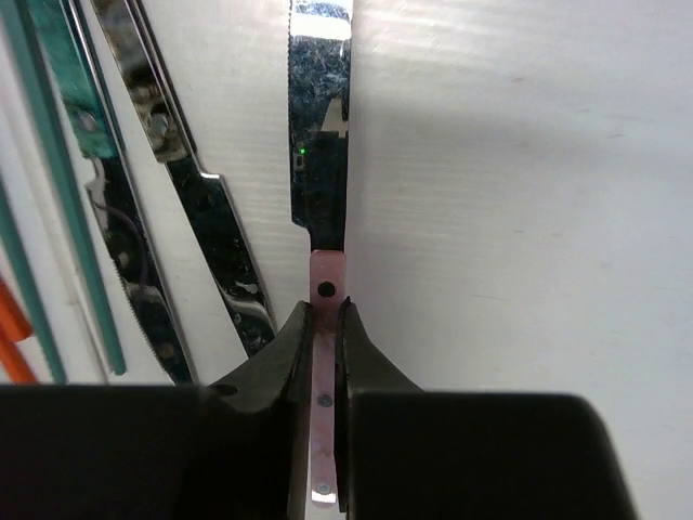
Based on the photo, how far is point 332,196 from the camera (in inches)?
5.00

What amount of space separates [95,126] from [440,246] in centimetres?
12.9

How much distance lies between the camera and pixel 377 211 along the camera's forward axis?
15.6cm

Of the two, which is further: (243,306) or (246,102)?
(243,306)

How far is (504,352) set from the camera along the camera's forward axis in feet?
0.582

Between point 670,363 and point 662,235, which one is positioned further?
point 670,363

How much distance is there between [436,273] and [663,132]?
0.293 ft

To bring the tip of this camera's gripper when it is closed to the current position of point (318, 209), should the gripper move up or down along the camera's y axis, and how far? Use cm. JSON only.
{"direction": "up", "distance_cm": 3.4}

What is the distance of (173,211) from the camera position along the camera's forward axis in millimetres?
159

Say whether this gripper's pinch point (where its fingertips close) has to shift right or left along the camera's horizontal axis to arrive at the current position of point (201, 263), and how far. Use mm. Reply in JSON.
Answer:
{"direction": "left", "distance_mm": 51}

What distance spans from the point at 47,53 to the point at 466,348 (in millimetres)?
186

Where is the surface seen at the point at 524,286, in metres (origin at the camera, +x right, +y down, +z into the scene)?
(0.070, 0.008, 0.165)

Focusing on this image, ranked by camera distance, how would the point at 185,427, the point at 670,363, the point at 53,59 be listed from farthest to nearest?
1. the point at 670,363
2. the point at 53,59
3. the point at 185,427

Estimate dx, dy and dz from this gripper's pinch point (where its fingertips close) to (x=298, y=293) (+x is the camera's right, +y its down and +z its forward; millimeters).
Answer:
(-13, -6, 21)

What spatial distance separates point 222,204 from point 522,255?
0.114 meters

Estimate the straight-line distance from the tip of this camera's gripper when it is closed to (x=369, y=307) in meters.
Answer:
0.027

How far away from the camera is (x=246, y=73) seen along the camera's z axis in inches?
5.48

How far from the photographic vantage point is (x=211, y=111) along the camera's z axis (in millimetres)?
144

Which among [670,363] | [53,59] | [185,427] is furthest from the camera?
[670,363]

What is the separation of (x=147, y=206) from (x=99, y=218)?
0.020m

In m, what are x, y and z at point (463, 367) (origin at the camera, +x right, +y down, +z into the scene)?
(0.050, 0.043, 0.181)

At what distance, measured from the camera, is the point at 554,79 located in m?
0.136

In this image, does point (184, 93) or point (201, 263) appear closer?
point (184, 93)

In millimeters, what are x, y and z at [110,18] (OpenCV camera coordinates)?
(-74, -78, 132)

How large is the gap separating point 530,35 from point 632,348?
130 mm

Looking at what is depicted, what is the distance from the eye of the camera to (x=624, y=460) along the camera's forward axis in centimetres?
19.8

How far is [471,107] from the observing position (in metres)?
0.141
